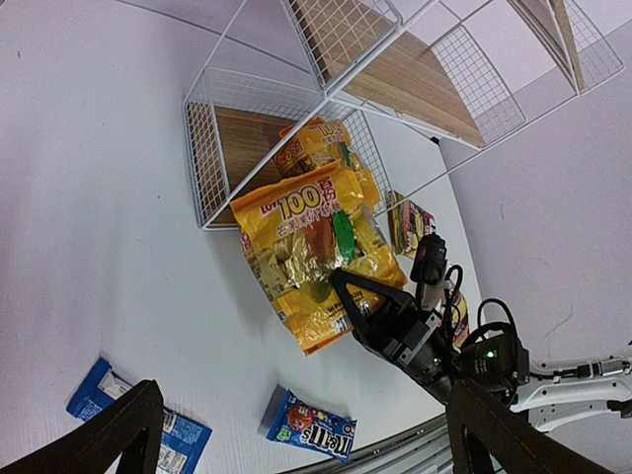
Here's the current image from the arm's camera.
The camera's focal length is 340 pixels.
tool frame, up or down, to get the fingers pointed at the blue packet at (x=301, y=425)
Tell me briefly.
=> It's down in the gripper's frame.
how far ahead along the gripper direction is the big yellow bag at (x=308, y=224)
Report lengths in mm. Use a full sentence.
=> The along-axis distance from the fingertips to the big yellow bag at (x=308, y=224) works out to 237mm.
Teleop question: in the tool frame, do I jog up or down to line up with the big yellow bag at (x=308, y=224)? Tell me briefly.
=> It's down in the gripper's frame.
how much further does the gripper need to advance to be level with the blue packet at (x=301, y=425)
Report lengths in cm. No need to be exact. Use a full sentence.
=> The along-axis distance from the fingertips to the blue packet at (x=301, y=425) works out to 16cm.
